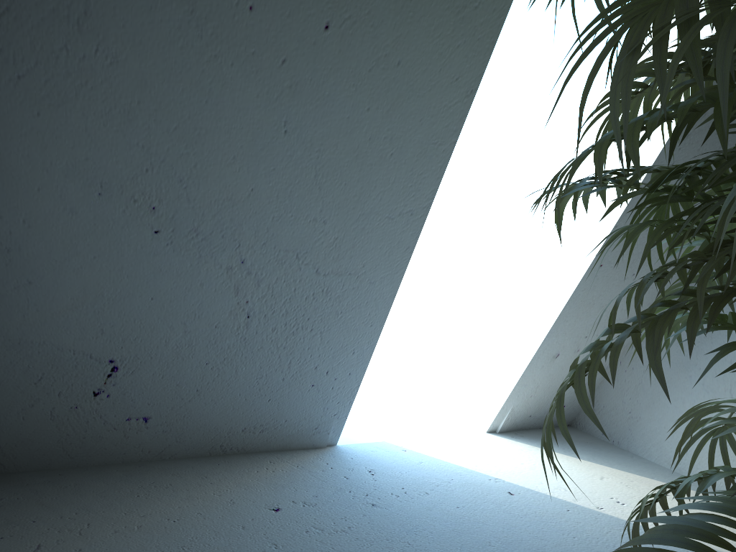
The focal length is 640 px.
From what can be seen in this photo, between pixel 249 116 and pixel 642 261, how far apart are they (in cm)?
97

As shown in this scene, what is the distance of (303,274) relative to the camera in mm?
1789

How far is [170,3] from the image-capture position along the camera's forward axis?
4.02ft

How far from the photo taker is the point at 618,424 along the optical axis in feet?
8.44

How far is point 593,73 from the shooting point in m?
0.48

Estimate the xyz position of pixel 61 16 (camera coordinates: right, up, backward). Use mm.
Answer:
(-571, 483, -1188)

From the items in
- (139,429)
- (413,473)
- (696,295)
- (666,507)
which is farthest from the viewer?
(413,473)

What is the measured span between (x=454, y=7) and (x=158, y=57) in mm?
638

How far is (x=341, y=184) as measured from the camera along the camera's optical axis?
1620 millimetres

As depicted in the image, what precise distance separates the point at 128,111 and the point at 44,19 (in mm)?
226

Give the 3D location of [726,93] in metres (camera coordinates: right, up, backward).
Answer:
(0.22, 0.11, -0.39)

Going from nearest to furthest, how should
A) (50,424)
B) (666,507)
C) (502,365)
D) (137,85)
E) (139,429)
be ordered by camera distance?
(666,507)
(137,85)
(50,424)
(139,429)
(502,365)

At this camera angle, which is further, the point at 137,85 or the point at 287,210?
the point at 287,210

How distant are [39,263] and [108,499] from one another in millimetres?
750

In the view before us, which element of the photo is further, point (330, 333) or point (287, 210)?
point (330, 333)

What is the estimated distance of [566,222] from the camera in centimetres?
223

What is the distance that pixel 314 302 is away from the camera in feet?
6.15

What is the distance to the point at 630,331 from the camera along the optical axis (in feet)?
2.20

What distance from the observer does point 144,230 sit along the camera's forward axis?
5.08ft

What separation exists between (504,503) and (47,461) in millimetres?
1440

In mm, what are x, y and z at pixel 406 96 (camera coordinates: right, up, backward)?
(91, 423, -1503)

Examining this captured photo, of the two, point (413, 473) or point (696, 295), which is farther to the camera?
point (413, 473)

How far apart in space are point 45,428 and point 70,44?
120cm
